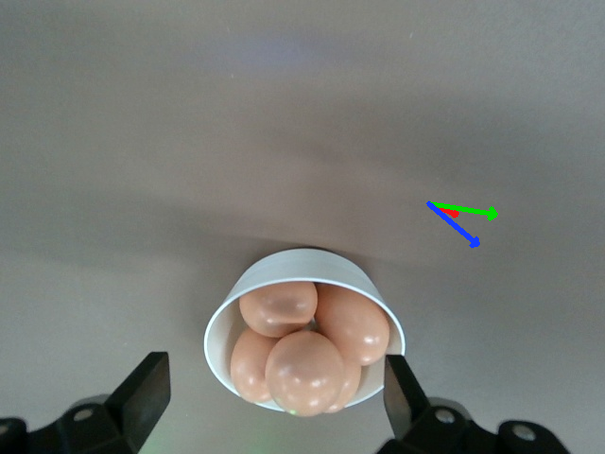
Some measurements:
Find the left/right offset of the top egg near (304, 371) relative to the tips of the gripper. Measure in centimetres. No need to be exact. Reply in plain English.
The left/right gap between the gripper fingers and the top egg near (304, 371) measures 1 centimeter right.
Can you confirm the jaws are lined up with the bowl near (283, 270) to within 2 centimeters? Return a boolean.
False
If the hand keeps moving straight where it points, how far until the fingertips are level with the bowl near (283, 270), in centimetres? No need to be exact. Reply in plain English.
In the pointing direction, the distance still to close between the jaws and the bowl near (283, 270) is 4 centimeters.
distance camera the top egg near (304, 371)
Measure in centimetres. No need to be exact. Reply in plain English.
From the lens, the top egg near (304, 371) is about 18 centimeters away.
